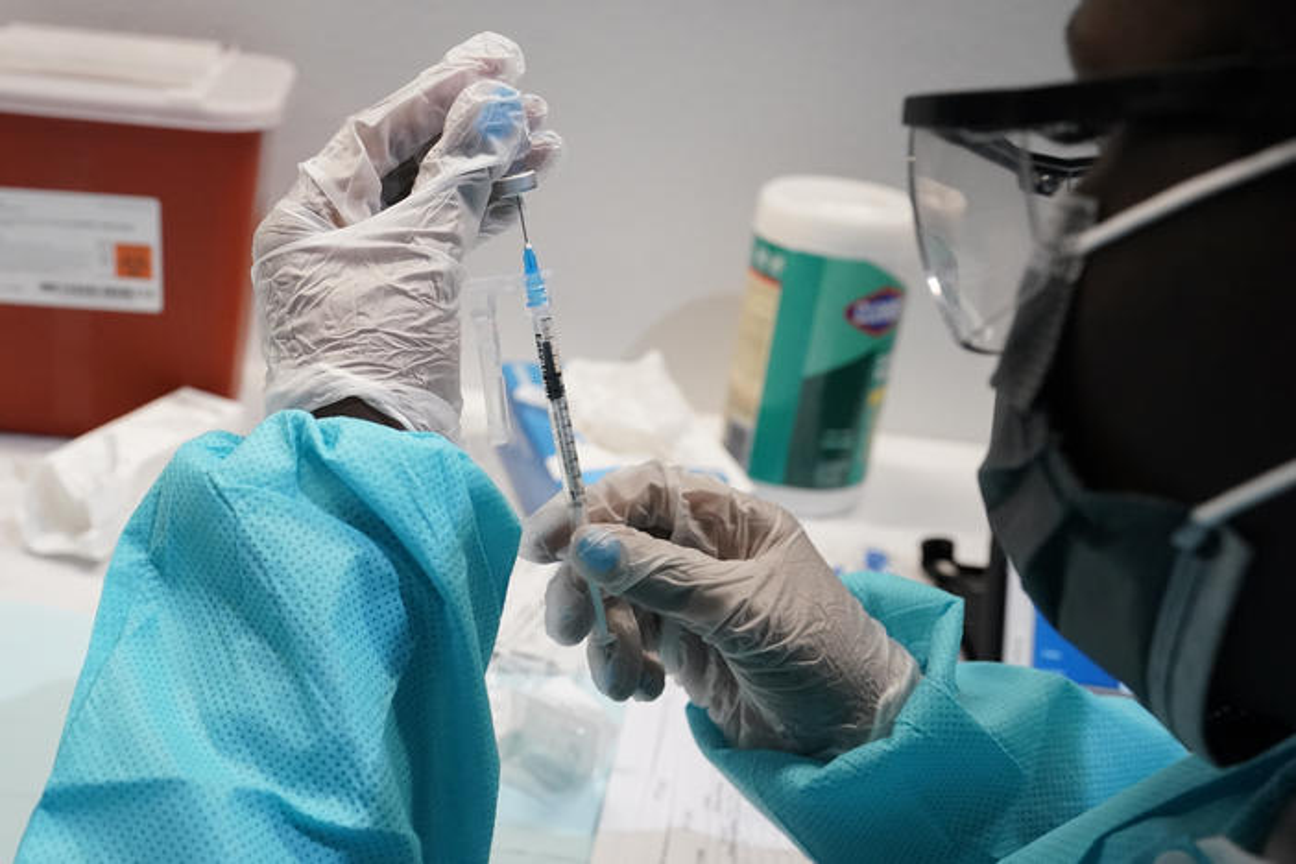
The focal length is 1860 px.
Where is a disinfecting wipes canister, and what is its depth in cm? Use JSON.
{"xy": [818, 336], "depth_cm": 101.9}
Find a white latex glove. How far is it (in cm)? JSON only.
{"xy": [401, 252], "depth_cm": 69.2}
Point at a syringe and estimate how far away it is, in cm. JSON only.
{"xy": [556, 399], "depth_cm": 71.0}
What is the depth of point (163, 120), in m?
0.93
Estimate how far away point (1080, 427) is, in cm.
60.3
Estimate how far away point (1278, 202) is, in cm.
55.8
